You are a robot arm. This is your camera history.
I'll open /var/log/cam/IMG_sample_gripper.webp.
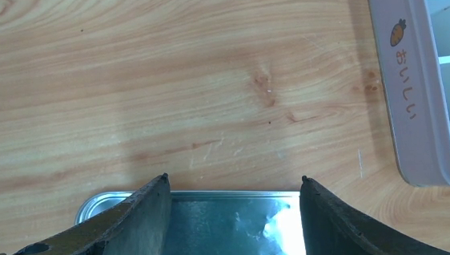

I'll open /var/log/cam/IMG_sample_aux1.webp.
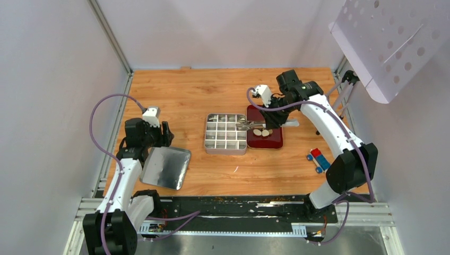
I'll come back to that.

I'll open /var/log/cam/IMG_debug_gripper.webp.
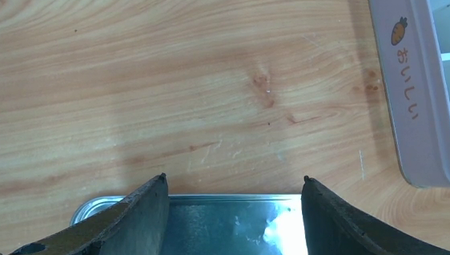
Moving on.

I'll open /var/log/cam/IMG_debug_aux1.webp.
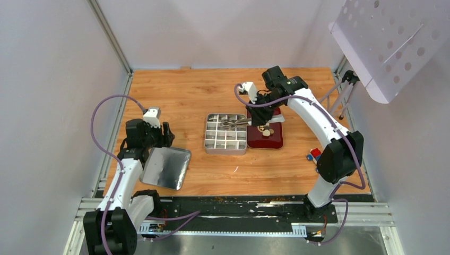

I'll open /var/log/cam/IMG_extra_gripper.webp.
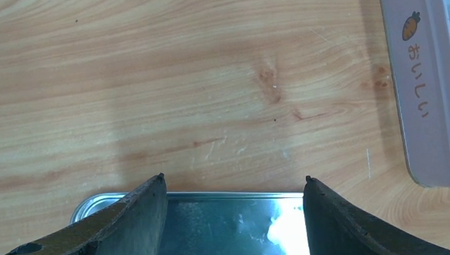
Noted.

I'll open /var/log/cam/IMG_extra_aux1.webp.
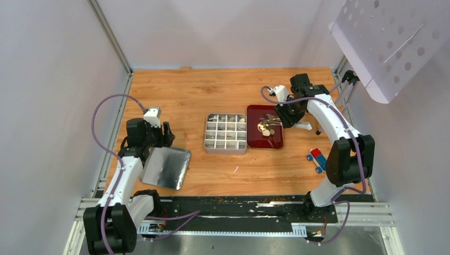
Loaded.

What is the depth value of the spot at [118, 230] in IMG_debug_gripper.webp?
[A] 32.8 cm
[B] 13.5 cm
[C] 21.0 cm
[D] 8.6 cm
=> [D] 8.6 cm
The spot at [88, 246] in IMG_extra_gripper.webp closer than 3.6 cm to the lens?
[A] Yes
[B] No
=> [B] No
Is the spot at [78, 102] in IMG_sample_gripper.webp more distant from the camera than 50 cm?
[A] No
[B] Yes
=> [A] No
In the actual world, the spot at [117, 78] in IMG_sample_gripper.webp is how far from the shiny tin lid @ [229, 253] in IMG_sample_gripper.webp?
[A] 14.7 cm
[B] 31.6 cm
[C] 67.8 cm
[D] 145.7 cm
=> [A] 14.7 cm
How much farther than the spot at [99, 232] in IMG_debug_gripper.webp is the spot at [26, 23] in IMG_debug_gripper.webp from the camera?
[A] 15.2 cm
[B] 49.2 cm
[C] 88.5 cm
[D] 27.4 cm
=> [A] 15.2 cm
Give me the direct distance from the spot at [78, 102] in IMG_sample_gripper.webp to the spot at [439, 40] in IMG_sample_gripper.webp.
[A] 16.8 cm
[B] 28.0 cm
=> [B] 28.0 cm
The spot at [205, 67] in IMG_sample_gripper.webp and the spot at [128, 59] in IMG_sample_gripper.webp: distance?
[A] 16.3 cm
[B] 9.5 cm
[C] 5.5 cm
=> [C] 5.5 cm
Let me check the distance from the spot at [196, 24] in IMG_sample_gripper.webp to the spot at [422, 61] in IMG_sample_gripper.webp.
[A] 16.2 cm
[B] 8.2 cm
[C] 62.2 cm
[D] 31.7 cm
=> [A] 16.2 cm
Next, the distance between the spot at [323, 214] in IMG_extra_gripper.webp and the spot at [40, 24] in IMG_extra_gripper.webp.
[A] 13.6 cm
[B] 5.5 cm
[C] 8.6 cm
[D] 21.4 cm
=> [D] 21.4 cm
